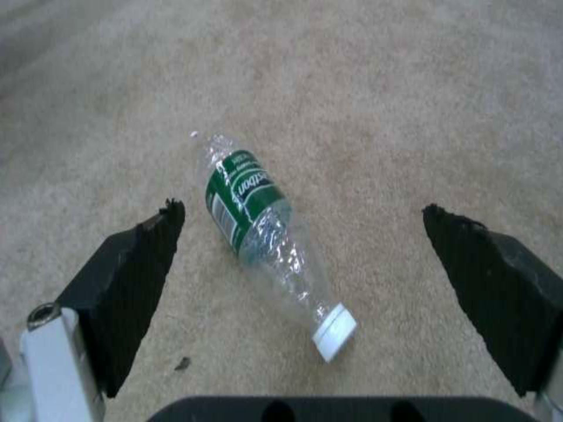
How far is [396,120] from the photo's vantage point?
372 mm

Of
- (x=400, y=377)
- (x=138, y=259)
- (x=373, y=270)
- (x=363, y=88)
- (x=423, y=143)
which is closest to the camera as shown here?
(x=138, y=259)

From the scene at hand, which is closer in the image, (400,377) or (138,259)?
(138,259)

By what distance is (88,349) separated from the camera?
0.228ft

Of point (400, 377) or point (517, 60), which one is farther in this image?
point (517, 60)

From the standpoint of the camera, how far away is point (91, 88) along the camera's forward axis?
17.06 inches

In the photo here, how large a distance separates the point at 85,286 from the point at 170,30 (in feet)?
1.766

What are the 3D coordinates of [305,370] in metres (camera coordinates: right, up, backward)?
(0.019, -0.093, -0.225)

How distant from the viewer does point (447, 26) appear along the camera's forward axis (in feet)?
1.614

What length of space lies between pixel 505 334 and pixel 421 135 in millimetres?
311

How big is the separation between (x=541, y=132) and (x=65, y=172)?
1.919 ft

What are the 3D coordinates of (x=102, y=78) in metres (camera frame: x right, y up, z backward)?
(-0.281, 0.158, -0.445)

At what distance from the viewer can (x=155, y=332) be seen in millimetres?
244

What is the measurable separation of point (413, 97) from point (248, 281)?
0.992ft

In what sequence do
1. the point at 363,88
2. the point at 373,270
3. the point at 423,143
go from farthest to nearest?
the point at 363,88, the point at 423,143, the point at 373,270

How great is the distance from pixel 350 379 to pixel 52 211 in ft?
1.104

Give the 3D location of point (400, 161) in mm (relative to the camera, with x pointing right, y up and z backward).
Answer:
(140, 45, -335)

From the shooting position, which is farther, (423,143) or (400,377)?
(423,143)

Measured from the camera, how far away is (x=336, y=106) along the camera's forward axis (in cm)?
38.9

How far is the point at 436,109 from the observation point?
0.380 metres

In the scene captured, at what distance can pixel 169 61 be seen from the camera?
46.5 cm

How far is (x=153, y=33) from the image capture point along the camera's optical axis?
1.689 feet

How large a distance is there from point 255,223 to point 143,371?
0.127m
